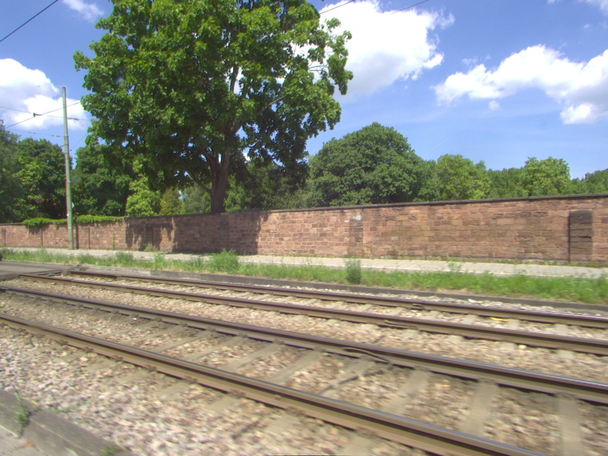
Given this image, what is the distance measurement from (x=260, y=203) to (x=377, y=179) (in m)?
33.2

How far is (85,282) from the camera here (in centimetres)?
1069

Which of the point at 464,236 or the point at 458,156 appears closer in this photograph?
the point at 464,236

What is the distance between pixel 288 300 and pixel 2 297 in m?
6.98

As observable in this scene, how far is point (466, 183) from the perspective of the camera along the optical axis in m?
68.9

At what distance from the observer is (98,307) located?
7416 millimetres

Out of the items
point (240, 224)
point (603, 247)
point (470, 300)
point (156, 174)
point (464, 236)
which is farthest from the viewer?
point (156, 174)

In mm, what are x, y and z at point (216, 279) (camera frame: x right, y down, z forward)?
(-2611, 1457, 11090)

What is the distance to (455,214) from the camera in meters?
13.1

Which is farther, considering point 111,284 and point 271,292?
point 111,284

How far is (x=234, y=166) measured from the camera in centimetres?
2164

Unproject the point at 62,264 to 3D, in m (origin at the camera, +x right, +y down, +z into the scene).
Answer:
(-10.23, 1.48, 15.87)

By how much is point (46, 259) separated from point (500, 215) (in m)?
18.7

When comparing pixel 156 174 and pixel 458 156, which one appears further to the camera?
pixel 458 156

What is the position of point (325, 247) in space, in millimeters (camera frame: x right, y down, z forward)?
(910, 782, 15898)

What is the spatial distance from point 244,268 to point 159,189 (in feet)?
43.8

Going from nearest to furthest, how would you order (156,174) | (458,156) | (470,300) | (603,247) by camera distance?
1. (470,300)
2. (603,247)
3. (156,174)
4. (458,156)

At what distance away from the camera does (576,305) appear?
6429 millimetres

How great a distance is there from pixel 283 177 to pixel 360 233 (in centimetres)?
1029

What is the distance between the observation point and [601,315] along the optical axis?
20.1 feet

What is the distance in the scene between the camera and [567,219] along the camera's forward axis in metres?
11.4

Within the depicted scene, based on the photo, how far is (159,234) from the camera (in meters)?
21.8

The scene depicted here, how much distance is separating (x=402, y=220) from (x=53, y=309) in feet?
36.4
